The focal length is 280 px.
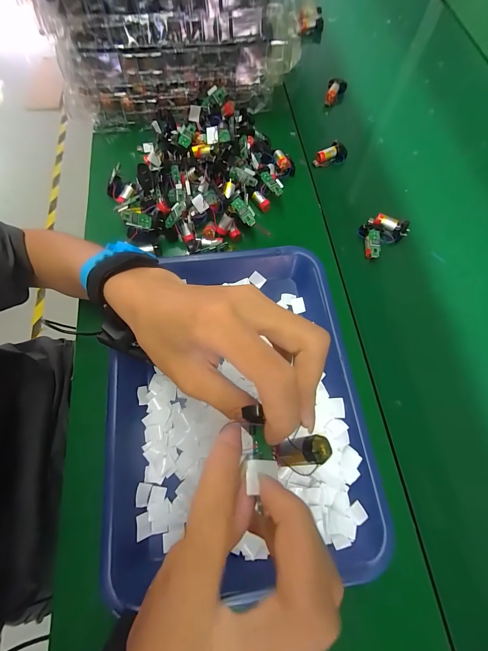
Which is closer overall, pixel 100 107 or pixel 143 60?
pixel 143 60

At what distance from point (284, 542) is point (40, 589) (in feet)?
1.196

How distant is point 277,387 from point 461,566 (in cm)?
34.5

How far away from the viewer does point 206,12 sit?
1.131ft

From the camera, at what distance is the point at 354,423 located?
0.279m

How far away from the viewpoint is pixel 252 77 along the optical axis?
1.379ft

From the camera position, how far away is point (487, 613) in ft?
0.820

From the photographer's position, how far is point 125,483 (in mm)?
268

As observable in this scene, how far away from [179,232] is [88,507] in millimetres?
373

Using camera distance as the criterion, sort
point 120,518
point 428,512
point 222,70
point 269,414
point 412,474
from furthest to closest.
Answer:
1. point 222,70
2. point 412,474
3. point 428,512
4. point 120,518
5. point 269,414

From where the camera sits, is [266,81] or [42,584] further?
[266,81]

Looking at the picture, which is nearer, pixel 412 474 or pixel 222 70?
pixel 412 474

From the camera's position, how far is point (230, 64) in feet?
1.308

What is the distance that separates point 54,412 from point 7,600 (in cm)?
18.5

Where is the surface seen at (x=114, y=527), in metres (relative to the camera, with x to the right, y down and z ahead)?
(-0.118, 0.183, 0.251)

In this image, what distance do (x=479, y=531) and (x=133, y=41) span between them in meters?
0.720

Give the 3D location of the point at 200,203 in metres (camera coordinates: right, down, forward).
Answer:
(-0.057, -0.162, 0.368)

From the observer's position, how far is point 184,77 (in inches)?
15.48

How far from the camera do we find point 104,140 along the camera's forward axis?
0.453 metres

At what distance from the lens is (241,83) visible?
0.427 meters

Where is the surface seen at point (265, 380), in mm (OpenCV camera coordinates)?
(9, 24, 119)

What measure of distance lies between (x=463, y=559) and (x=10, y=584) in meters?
0.451

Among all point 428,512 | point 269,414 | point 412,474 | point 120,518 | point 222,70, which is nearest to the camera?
point 269,414
